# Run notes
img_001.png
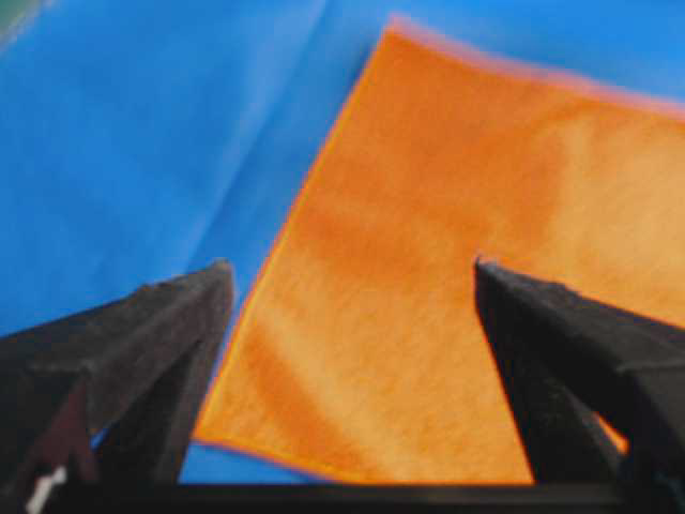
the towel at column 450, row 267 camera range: 34.7 cm
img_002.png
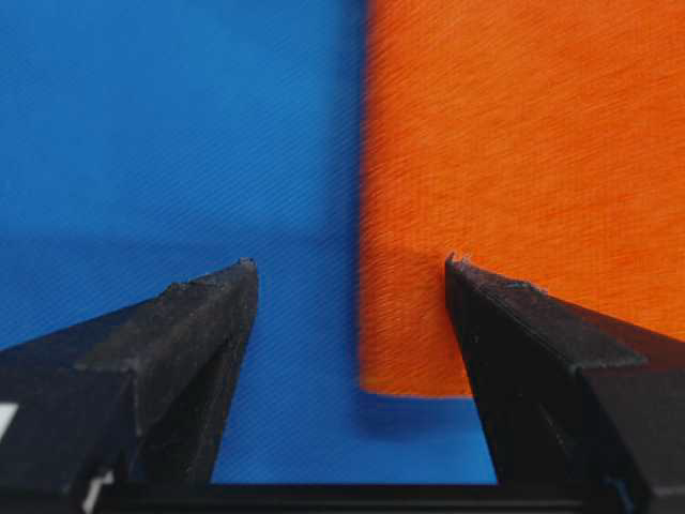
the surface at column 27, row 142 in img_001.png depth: 36.7 cm
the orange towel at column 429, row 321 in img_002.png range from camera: 17.7 cm
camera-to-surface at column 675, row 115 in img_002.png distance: 17.8 cm
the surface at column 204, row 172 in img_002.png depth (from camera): 17.7 cm
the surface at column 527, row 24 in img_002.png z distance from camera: 17.7 cm
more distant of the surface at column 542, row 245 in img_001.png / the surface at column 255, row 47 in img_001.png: the surface at column 255, row 47 in img_001.png
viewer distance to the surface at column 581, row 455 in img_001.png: 10.2 cm
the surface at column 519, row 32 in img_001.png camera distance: 46.3 cm
